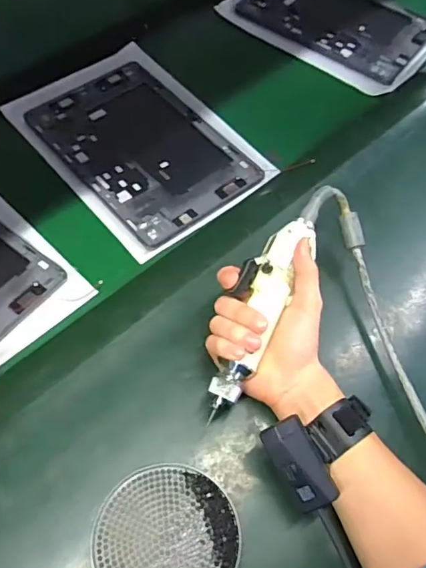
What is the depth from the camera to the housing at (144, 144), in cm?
57.9
